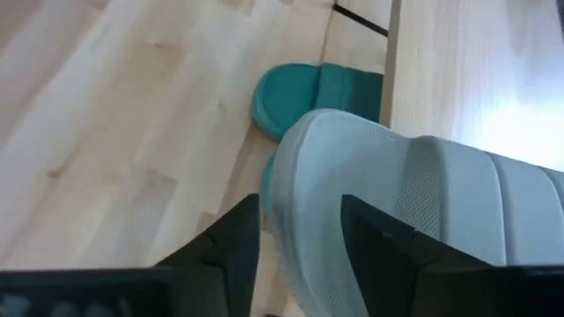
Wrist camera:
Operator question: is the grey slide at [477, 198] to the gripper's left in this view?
no
